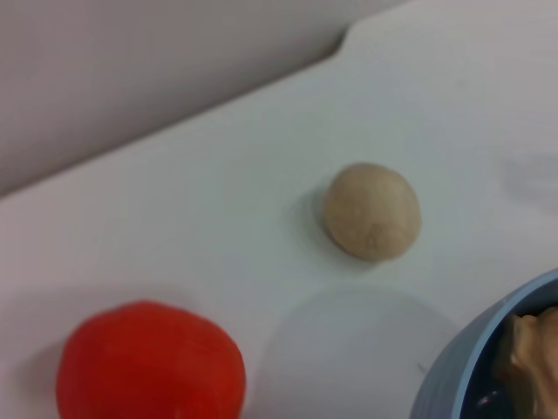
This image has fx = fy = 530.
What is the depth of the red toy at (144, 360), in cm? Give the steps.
Physical size ≈ 7.8 cm
Endpoints: (62, 360), (241, 360)
Apparent size = 241 - 62 = 179 px
Depth = focal length * physical size / apparent size = 530 * 7.8 / 179 = 23.1 cm
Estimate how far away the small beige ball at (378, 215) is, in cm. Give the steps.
Physical size ≈ 6.0 cm
Endpoints: (328, 190), (417, 234)
Apparent size = sqrt((417 - 328)^2 + (234 - 190)^2) = 99 px
Depth = focal length * physical size / apparent size = 530 * 6.0 / 99 = 32.1 cm
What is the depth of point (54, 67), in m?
0.299
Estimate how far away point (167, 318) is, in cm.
23.6
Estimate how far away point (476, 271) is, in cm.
35.5
